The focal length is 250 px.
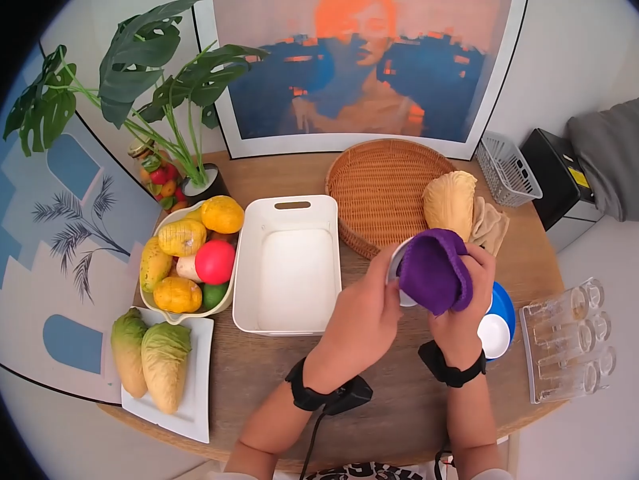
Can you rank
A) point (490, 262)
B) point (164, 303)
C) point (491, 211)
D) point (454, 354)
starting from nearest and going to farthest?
point (490, 262), point (454, 354), point (164, 303), point (491, 211)

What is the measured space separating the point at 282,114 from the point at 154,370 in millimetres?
591

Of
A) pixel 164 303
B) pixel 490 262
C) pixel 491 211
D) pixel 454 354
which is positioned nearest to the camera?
pixel 490 262

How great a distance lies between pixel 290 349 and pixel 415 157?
54.9 cm

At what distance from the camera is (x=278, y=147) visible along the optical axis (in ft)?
2.115

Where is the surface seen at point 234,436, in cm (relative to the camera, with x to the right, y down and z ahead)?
(-16.4, 33.8, 31.2)

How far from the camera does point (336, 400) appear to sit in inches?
9.72

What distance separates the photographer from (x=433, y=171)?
1.863ft

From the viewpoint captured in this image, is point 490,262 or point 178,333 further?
point 178,333

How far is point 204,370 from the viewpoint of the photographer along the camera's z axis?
0.362 meters

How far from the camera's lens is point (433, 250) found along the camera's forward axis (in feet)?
0.689

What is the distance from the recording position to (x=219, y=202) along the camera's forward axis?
391mm

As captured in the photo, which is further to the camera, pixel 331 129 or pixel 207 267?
pixel 331 129

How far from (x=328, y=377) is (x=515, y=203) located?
2.140ft

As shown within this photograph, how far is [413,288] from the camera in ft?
0.672

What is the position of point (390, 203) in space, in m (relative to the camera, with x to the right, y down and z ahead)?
(0.158, -0.081, 0.528)

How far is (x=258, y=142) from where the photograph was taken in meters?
0.651

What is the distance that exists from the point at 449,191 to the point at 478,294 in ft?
0.960

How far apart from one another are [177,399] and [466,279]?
1.545 ft

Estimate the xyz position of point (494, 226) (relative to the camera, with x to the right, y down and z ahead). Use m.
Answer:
(0.396, -0.036, 0.459)

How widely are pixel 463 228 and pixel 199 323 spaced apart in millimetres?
534

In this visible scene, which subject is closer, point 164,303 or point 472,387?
point 472,387

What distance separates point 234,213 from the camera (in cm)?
38.6
